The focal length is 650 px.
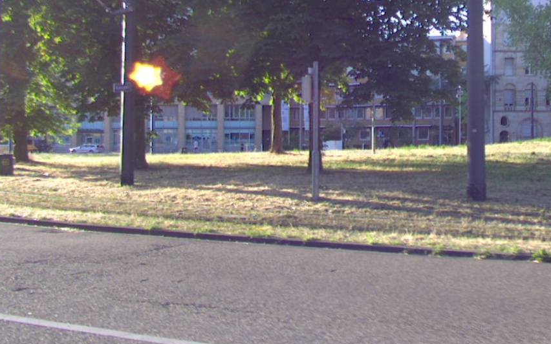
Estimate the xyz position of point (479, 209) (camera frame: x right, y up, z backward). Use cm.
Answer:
(416, -76, -1279)

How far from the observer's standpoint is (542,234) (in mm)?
9996

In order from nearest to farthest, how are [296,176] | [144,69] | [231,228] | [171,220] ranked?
[231,228], [171,220], [296,176], [144,69]

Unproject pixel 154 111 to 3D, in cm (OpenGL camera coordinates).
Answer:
(-440, 223, -2501)

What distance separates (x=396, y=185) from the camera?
654 inches

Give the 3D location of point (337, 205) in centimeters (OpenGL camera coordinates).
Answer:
(141, -72, -1430)

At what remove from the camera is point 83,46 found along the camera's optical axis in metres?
23.3

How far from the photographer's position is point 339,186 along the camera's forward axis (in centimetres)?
1662

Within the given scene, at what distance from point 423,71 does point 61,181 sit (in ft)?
44.7

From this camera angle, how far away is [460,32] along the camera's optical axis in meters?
16.4

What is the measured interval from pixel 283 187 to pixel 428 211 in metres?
5.04

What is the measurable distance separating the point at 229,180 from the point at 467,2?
901 cm

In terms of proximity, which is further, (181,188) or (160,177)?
(160,177)

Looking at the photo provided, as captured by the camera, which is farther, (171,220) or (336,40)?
(336,40)

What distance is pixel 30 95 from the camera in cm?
3223

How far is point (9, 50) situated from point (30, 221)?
61.3 ft

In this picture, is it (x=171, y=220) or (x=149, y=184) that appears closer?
(x=171, y=220)

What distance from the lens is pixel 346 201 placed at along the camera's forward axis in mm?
14437

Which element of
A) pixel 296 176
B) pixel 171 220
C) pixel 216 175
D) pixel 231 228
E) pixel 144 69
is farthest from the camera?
pixel 144 69

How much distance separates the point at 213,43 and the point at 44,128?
14807mm

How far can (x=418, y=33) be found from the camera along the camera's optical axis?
51.7ft

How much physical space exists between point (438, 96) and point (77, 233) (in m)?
10.9

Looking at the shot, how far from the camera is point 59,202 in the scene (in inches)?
667
